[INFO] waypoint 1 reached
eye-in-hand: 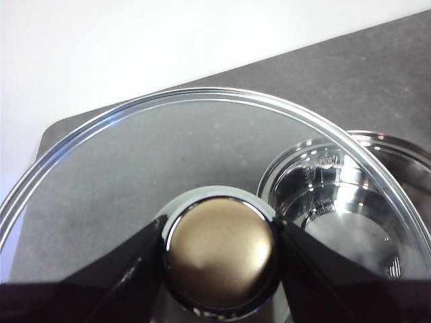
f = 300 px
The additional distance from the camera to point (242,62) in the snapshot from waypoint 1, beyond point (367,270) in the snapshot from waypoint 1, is 743 mm.
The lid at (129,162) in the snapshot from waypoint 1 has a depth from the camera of 672 mm.
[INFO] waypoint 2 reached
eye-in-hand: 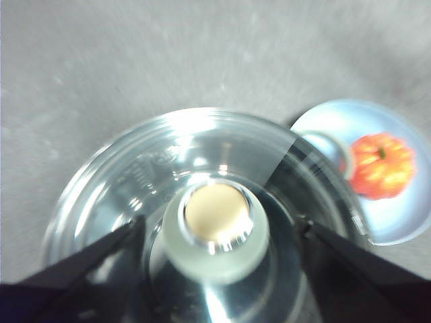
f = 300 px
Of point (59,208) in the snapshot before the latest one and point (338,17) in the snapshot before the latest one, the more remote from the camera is point (338,17) in the snapshot before the latest one.
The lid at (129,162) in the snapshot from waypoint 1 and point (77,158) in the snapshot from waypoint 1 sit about 140 mm from each other.
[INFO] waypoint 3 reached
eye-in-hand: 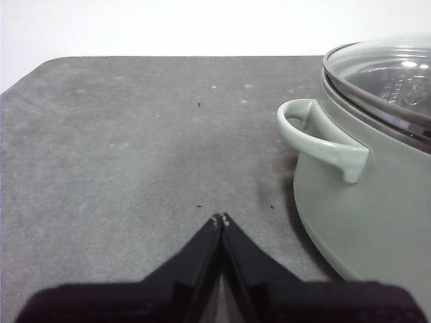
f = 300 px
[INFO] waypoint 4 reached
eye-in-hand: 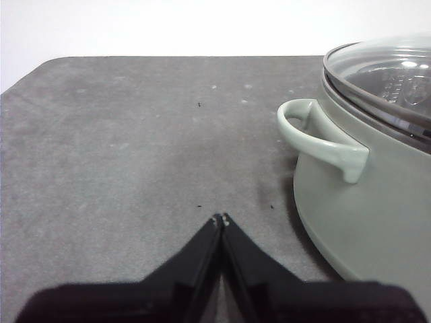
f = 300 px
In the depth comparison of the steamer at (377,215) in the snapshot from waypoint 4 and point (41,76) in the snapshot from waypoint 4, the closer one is the steamer at (377,215) in the snapshot from waypoint 4.
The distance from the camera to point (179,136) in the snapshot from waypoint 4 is 416 mm.
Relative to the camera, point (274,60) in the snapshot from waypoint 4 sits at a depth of 695 mm.
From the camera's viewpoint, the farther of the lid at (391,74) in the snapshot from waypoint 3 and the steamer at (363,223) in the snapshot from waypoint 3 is the lid.
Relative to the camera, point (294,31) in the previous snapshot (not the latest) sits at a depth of 718 mm.
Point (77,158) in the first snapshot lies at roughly 717 mm from the camera.
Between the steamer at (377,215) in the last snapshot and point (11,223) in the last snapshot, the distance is 305 mm.
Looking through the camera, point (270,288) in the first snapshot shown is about 101 mm away.
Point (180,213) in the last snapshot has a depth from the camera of 298 mm.
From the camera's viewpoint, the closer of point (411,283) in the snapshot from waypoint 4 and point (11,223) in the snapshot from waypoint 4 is point (411,283) in the snapshot from waypoint 4.
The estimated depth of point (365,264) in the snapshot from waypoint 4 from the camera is 192 mm.
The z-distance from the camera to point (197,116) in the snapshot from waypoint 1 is 733 mm.
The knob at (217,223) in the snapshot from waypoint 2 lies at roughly 180 mm from the camera.
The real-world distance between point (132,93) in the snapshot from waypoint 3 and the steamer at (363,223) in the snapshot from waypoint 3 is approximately 455 mm.
